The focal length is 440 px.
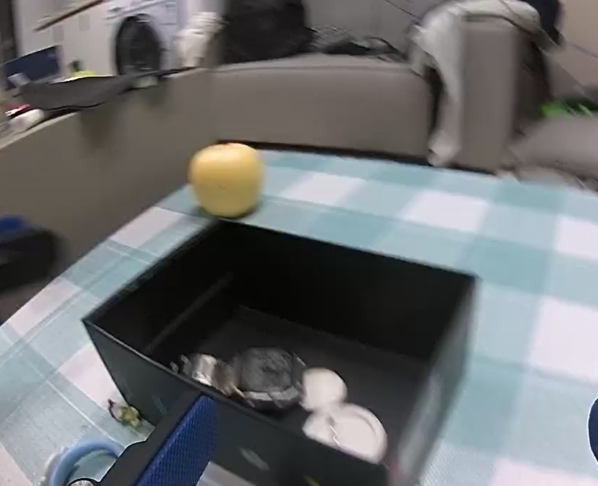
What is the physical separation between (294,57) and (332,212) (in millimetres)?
1377

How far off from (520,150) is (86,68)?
2532mm

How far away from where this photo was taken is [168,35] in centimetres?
195.9

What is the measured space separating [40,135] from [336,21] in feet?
5.606

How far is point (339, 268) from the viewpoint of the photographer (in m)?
0.251

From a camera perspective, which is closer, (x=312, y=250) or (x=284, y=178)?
(x=312, y=250)

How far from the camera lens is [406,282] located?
0.228 meters

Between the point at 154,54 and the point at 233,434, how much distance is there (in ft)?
7.397

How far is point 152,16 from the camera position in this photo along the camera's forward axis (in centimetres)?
194.6

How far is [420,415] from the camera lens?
15.0cm

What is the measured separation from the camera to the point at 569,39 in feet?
4.802

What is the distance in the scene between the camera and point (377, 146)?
146.3 centimetres

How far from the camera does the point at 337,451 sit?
0.135 meters

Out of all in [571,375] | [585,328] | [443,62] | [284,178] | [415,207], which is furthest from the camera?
[443,62]

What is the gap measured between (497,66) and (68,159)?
1.174 m

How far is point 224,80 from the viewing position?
64.85 inches

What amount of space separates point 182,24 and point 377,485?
220.6 cm

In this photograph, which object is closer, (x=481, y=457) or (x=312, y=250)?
(x=481, y=457)

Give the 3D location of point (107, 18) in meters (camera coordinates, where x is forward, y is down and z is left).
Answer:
(2.133, -1.256, 1.165)

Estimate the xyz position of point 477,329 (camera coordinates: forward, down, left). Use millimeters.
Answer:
(272, 58, -117)

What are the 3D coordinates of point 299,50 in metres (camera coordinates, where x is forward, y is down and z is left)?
(1.649, -0.761, 0.030)

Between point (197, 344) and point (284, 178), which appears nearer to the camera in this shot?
point (197, 344)

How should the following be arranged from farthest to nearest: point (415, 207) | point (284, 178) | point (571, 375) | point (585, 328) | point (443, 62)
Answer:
point (443, 62)
point (284, 178)
point (415, 207)
point (585, 328)
point (571, 375)
